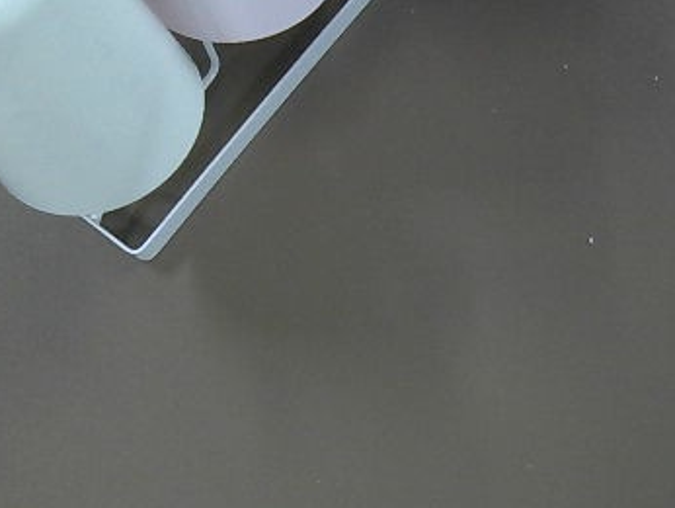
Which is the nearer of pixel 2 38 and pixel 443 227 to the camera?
pixel 2 38

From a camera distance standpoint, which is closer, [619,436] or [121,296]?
[619,436]

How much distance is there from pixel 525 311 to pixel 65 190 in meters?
0.181

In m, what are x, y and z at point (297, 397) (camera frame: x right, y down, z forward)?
(-0.016, 0.059, 0.373)

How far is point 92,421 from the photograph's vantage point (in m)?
0.382

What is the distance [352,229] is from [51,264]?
0.127m

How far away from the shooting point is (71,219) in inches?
15.80

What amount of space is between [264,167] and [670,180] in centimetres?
17.2

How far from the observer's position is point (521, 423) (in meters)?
0.359

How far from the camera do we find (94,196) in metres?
0.302

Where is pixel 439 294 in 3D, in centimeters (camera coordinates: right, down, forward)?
(4.2, 1.6, 37.4)

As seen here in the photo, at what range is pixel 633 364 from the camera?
14.08 inches

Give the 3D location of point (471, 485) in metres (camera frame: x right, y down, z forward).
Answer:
(0.053, 0.093, 0.356)

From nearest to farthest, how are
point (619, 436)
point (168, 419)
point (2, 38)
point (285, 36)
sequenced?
point (2, 38) → point (619, 436) → point (168, 419) → point (285, 36)

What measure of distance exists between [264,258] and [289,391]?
0.057 meters

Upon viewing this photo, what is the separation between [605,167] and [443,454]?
0.138 meters

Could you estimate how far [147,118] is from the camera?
29.0 centimetres

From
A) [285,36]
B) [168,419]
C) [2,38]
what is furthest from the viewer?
[285,36]

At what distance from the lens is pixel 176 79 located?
0.979ft

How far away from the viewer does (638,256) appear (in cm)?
36.7

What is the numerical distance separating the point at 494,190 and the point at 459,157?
21mm

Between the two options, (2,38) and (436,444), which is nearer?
(2,38)

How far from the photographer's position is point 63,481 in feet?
1.240
